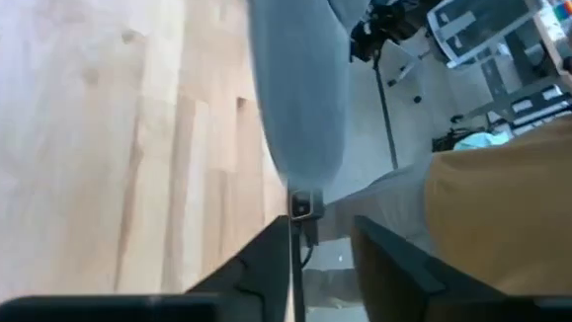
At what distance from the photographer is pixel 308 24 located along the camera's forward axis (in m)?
0.127

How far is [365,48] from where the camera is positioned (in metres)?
0.788

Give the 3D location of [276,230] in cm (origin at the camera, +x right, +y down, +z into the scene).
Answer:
(-0.3, 2.0, 9.1)

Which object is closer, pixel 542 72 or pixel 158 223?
pixel 158 223

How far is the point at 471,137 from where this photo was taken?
281.8 cm

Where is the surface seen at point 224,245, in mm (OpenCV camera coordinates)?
(-79, 109, 408)

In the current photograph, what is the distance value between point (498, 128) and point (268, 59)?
383.5 cm

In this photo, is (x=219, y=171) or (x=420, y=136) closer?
(x=219, y=171)

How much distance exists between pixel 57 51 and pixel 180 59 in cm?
14.9

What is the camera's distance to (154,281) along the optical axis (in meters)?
0.342

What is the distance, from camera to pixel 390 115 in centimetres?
253.9

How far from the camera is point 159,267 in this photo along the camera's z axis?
0.350 meters

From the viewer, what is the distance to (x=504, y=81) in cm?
307.2

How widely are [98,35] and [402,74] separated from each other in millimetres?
2768

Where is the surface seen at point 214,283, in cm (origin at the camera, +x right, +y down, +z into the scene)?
(-1.4, 2.4, 6.1)

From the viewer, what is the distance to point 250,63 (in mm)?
557

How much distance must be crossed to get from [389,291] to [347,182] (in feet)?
6.212

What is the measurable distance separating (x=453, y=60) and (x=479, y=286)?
2829 mm

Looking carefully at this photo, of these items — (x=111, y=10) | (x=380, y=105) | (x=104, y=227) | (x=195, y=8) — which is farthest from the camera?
(x=380, y=105)

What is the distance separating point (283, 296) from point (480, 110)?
3.730m

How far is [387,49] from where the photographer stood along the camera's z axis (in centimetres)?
292.0

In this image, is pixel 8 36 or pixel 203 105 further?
pixel 203 105

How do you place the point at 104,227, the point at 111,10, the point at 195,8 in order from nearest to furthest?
the point at 104,227 → the point at 111,10 → the point at 195,8
